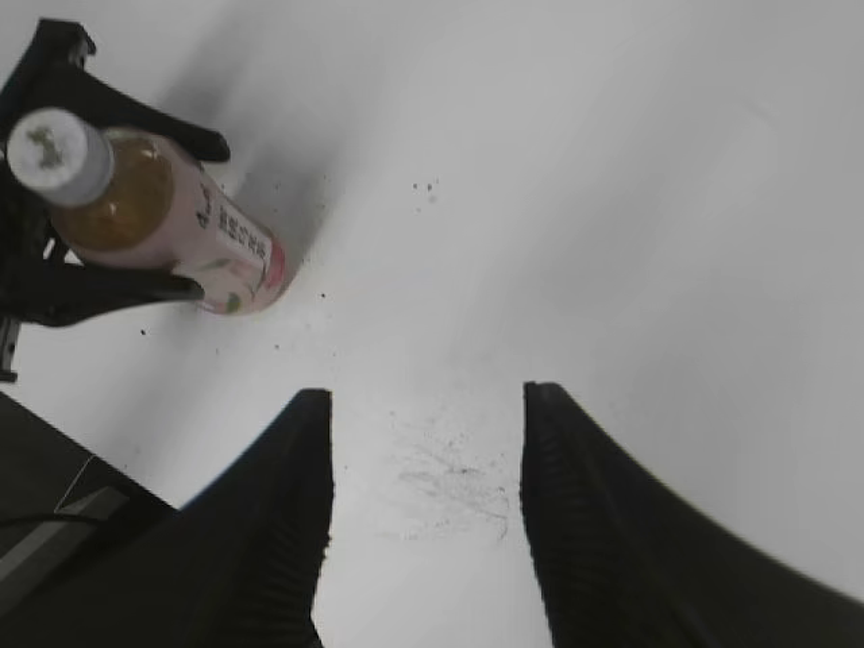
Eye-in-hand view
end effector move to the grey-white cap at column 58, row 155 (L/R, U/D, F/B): Left 125 mm, then up 23 mm, then forward 135 mm
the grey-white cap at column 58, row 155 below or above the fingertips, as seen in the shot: Above
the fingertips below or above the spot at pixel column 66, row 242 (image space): Below
